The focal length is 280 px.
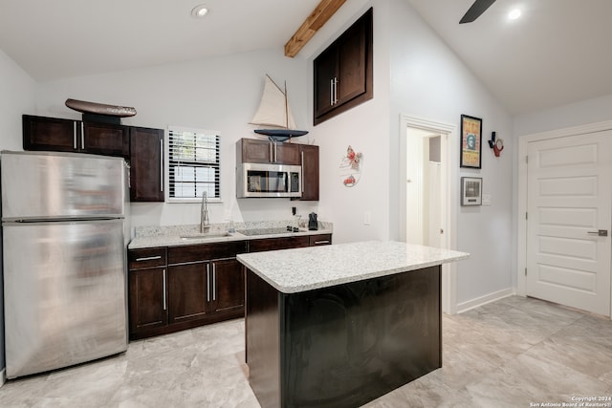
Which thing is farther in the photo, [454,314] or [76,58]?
[454,314]

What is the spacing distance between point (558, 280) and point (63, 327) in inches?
205

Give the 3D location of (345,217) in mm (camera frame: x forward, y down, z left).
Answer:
(3365, 161, -477)

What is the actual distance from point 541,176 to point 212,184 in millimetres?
4222

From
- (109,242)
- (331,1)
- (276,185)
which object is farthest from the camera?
(276,185)

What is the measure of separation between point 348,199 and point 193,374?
88.6 inches

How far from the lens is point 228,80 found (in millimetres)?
3635

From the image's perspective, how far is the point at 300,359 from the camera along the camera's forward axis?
5.13 ft

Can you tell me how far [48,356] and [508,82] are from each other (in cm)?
526

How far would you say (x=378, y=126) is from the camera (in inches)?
111

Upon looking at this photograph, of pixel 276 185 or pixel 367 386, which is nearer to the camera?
pixel 367 386

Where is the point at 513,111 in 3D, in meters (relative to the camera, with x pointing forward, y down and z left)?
(3.77, -1.25, -2.80)

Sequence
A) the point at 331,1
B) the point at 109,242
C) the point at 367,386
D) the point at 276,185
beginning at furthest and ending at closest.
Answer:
the point at 276,185, the point at 331,1, the point at 109,242, the point at 367,386

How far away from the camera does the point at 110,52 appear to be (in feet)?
8.57

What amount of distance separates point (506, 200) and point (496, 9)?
2300 mm

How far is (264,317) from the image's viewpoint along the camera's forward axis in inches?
67.4

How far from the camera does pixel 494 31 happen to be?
282 cm

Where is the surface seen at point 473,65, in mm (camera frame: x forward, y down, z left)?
(3316, -1643, -1988)

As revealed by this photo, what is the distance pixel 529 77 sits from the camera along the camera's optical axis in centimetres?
321

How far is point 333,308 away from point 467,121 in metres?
2.88

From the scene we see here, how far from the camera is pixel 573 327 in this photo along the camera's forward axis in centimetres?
288

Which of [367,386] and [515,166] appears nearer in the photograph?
[367,386]

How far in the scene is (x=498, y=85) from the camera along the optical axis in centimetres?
346
